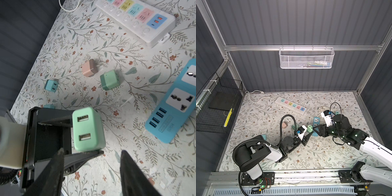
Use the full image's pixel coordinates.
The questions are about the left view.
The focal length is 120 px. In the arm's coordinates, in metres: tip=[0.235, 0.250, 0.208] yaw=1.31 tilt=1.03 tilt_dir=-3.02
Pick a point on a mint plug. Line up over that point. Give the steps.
Mint plug: pixel (87, 129)
Going straight down, the gripper lands at: (139, 151)
Offset right in the image: about -0.016 m
Offset up in the image: about 0.024 m
Image right, in the arm's axes = (cos(yaw), sin(yaw)) = (cos(1.31), sin(1.31)) = (0.258, 0.966)
Image up, in the arm's axes = (-sin(yaw), cos(yaw)) = (-0.966, 0.258)
Move = offset right * image right + offset up * image up = -0.016 * (0.258, 0.966) + 0.024 * (-0.966, 0.258) = (-0.027, -0.009) m
Target = tip + move = (0.235, 0.250) + (-0.027, -0.009) = (0.208, 0.241) m
Length of the move = sqrt((-0.027)^2 + (-0.009)^2) = 0.028 m
Lined up to begin with (within 0.02 m)? 0.028 >= 0.02, so no
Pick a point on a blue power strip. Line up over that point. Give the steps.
Blue power strip: pixel (182, 100)
Going straight down, the gripper lands at: (139, 151)
Offset right in the image: about 0.096 m
Offset up in the image: about 0.078 m
Image right, in the arm's axes = (cos(yaw), sin(yaw)) = (cos(1.31), sin(1.31)) = (0.258, 0.966)
Image up, in the arm's axes = (-sin(yaw), cos(yaw)) = (-0.966, 0.258)
Move = offset right * image right + offset up * image up = 0.096 * (0.258, 0.966) + 0.078 * (-0.966, 0.258) = (-0.051, 0.113) m
Target = tip + move = (0.235, 0.250) + (-0.051, 0.113) = (0.184, 0.363) m
Length of the move = sqrt((-0.051)^2 + 0.113^2) = 0.124 m
Lined up to begin with (within 0.02 m)? 0.124 >= 0.02, so no
